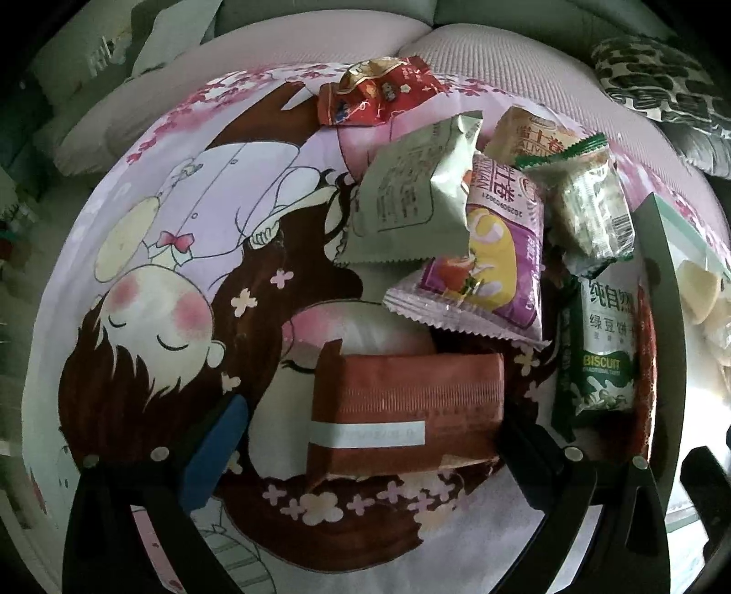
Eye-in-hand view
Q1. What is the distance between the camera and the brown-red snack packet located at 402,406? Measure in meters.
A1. I'd say 0.085 meters.

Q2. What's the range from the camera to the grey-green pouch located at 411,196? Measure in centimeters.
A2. It's roughly 9.9 centimeters from the lens.

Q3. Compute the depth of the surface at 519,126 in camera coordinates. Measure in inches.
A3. Looks like 4.8 inches.

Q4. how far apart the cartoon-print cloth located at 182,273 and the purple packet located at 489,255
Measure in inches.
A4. ~5.7 inches

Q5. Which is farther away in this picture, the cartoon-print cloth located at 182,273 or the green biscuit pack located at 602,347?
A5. The cartoon-print cloth sits farther back.

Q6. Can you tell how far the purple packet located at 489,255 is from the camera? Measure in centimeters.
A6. Roughly 9.2 centimeters.

